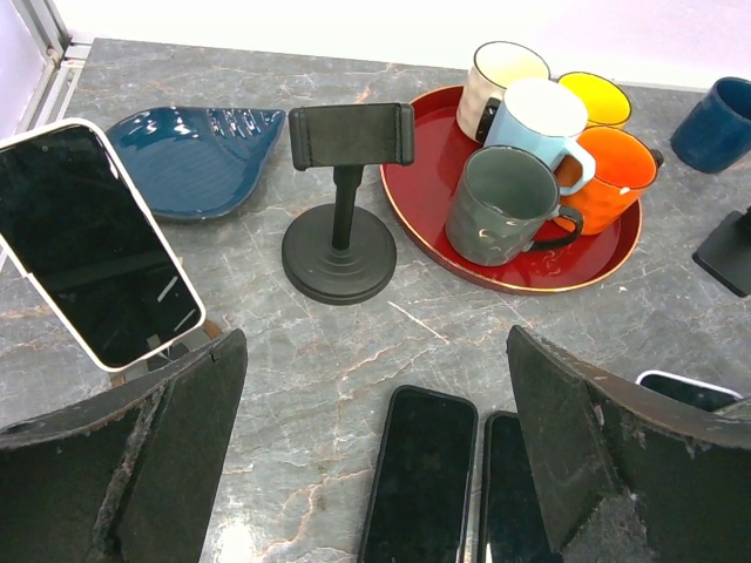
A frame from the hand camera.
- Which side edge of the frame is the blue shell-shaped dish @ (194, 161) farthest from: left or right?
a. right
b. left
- a. right
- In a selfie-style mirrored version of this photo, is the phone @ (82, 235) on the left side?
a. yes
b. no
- b. no
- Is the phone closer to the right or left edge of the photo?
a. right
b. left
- b. left
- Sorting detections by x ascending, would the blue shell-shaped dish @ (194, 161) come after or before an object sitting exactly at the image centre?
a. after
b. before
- b. before
